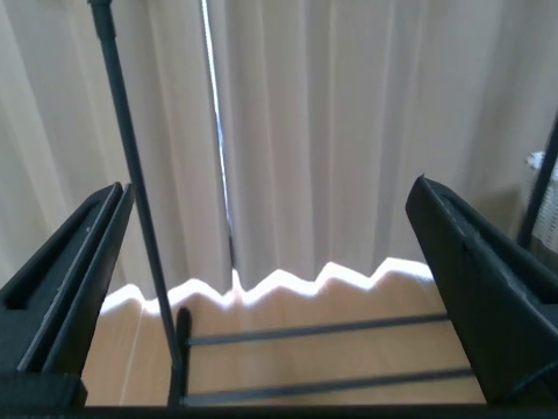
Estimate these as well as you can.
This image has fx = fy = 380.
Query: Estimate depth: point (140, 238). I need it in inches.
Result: 38.4 inches
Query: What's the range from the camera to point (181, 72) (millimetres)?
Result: 814 millimetres
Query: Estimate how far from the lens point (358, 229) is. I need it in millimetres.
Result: 1064 millimetres
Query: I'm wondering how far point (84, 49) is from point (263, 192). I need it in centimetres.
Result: 52.0 centimetres
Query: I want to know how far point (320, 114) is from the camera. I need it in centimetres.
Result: 89.9 centimetres
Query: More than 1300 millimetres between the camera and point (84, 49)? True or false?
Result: false
